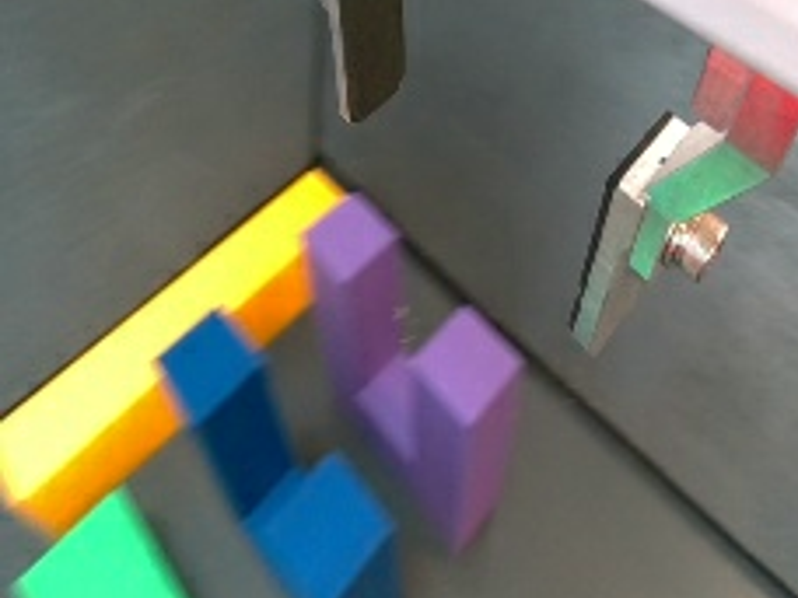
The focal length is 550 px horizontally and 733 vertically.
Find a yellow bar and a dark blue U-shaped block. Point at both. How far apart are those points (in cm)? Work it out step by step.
Yellow bar: at (92, 424), depth ≈ 26.1 cm
Dark blue U-shaped block: at (215, 375), depth ≈ 20.1 cm
Difference in the image plane ≈ 8.7 cm
Depth difference = 26.1 − 20.1 = 6.0 cm
Distance = √(difference in the image plane² + depth difference²) = √(8.7² + 6.0²) = 10.6 cm
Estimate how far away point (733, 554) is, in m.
0.277
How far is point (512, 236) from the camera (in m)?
0.331
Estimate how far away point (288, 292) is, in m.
0.327
